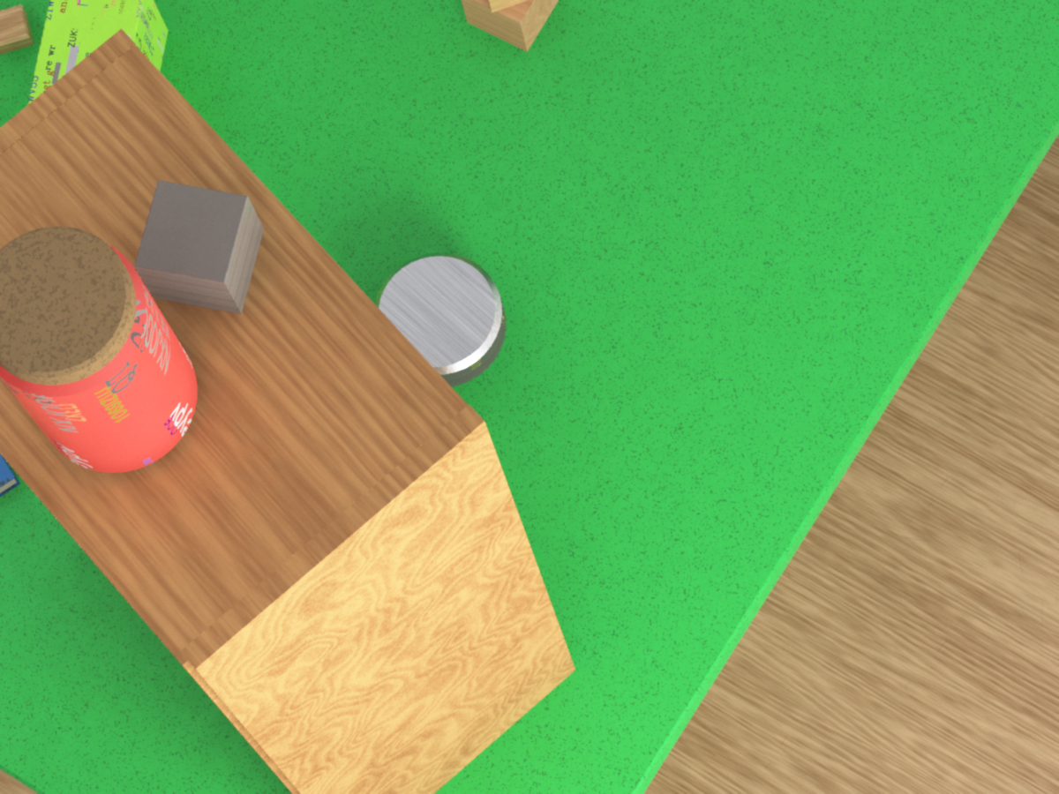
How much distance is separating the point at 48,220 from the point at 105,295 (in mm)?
187

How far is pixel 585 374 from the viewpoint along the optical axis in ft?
7.064

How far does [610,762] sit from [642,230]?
360 millimetres

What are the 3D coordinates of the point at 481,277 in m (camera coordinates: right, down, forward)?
(-0.031, -0.078, 2.144)

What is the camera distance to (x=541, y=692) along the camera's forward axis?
2075 millimetres

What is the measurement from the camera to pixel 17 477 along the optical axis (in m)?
2.169

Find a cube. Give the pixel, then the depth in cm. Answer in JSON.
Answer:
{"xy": [199, 246], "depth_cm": 158.7}

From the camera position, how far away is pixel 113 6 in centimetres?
218.6

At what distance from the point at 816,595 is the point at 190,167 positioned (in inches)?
57.87

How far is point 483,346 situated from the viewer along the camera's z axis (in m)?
2.130

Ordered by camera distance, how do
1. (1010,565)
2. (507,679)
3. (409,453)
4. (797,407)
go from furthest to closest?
(1010,565)
(797,407)
(507,679)
(409,453)

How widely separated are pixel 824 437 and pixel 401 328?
284 millimetres

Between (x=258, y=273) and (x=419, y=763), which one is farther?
(x=419, y=763)

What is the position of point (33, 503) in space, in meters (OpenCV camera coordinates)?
(-0.327, 0.070, 2.163)

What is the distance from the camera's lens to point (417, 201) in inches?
86.71

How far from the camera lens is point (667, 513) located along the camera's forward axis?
2118 millimetres

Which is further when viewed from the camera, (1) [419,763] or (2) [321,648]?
(1) [419,763]

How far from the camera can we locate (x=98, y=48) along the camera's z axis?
5.498ft
